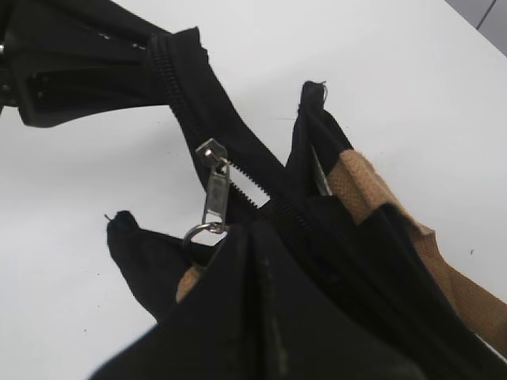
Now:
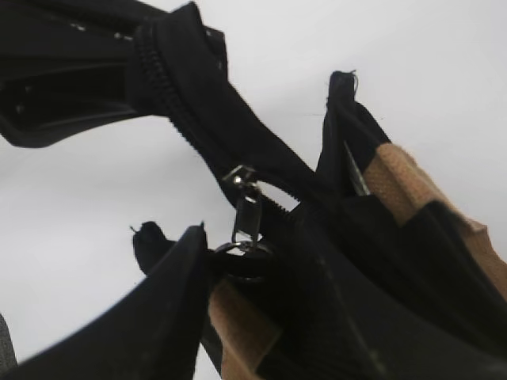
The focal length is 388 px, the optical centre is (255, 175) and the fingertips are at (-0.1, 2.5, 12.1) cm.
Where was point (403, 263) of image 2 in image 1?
[358, 257]
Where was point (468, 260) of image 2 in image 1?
[416, 261]
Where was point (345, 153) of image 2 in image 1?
[312, 156]
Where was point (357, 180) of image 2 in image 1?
[322, 181]
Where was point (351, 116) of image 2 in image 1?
[319, 123]
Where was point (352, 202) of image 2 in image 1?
[316, 200]
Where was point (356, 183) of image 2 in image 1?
[320, 184]
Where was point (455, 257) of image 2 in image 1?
[402, 254]
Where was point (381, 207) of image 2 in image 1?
[341, 207]
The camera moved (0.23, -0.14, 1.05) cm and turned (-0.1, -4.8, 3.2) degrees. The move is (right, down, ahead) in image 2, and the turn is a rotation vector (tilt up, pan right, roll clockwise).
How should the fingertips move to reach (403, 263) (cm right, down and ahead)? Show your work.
Same point in image 1: (358, 257)
Lens distortion: small
Corrected for the turn = (358, 257) rotated by (0.1, 4.8, -3.2) degrees = (398, 252)
Shift in y = 252 - 263 = -11 px
Pixels from centre = 252 - 175 = 77 px
Depth = (focal length × move down - pixels from centre × move ahead) / shift = (388 × (-0.14) - 77 × 1.05) / (-11) = (-54.32 - 80.85) / (-11) = -135.17 / (-11) = 12.3 cm
Right of the camera = (x - centre x) × depth / focal length = (403 - 255) × 12.3 / 388 = 4.7 cm
Down from the camera = (y - centre y) × depth / focal length = (263 - 175) × 12.3 / 388 = 2.8 cm
From the fingertips = (right, down, depth) - fingertips = (4.7, 2.8, 12.3) - (-0.1, 2.5, 12.1) = (4.8, 0.3, 0.2) cm
Is that point where the fingertips would close? maybe
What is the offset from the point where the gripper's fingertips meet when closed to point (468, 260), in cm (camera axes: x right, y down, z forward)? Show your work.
Same point in image 1: (416, 261)
Lens distortion: small, but the shift is too small to rely on once the turn is undone
Depth by eye ≈ 12.6 cm
Right of the camera = (x - centre x) × depth / focal length = (468 - 255) × 12.6 / 388 = 6.9 cm
Down from the camera = (y - centre y) × depth / focal length = (260 - 175) × 12.6 / 388 = 2.8 cm
From the fingertips = (right, down, depth) - fingertips = (6.9, 2.8, 12.6) - (-0.1, 2.5, 12.1) = (7.0, 0.3, 0.5) cm
Is that point where the fingertips would close? no
